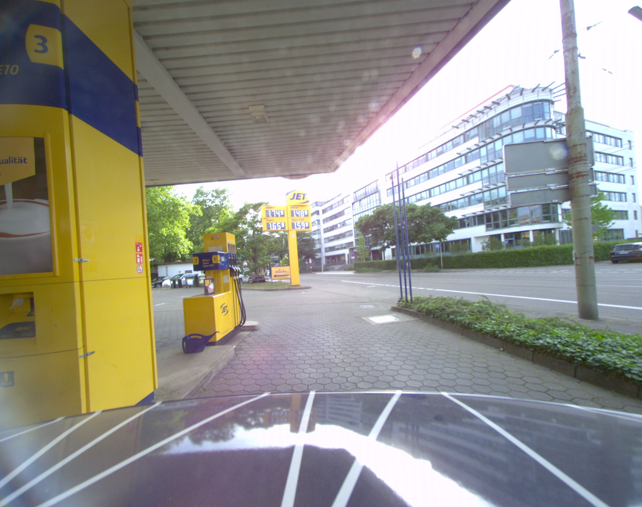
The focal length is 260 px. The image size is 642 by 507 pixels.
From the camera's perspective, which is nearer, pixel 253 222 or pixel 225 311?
pixel 225 311

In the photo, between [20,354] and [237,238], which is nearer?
[20,354]

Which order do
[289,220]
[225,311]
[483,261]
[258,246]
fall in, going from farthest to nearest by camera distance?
[483,261], [258,246], [289,220], [225,311]

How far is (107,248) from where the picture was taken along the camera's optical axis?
2.26m

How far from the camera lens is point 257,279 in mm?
27680

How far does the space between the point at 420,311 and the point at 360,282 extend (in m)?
15.8

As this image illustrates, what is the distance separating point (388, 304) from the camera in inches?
421

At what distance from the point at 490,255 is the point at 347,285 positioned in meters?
16.7

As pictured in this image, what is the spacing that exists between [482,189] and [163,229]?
43.8m

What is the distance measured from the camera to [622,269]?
18.5 metres

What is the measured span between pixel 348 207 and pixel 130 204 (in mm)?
68467

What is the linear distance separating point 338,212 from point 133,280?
240ft

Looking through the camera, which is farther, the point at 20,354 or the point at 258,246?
the point at 258,246

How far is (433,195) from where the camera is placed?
1743 inches

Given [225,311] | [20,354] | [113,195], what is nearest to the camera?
[20,354]

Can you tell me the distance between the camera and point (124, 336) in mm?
2337

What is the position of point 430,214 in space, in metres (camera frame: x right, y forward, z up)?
(12.94, 30.90, 4.52)

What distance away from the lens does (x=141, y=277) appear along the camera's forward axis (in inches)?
103

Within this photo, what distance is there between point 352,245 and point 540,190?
2562 inches

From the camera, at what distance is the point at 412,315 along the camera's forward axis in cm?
739

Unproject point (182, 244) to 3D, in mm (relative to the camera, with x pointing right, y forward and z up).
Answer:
(-19571, 35646, 1193)

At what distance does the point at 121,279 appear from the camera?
2370 mm

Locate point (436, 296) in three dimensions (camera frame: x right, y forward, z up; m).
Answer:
(5.63, 12.65, -2.12)
